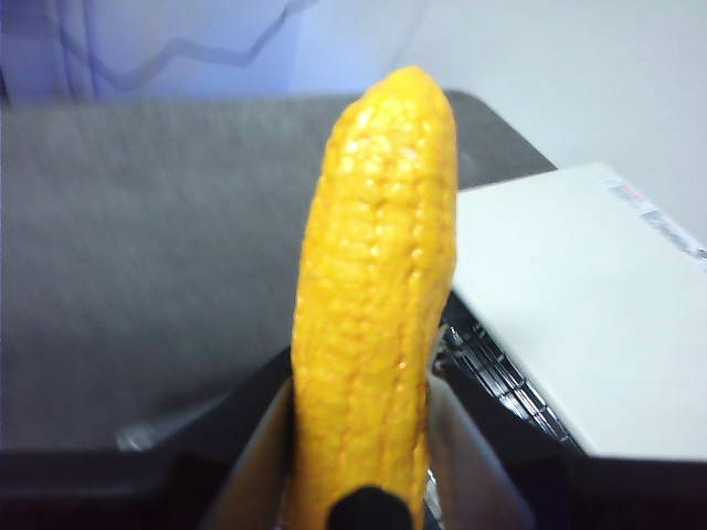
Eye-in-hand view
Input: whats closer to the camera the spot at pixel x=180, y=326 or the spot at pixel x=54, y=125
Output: the spot at pixel x=180, y=326
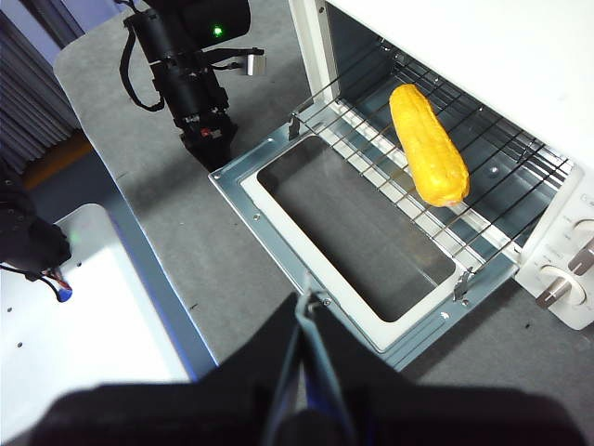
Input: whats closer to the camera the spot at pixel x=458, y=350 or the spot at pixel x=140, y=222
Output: the spot at pixel x=458, y=350
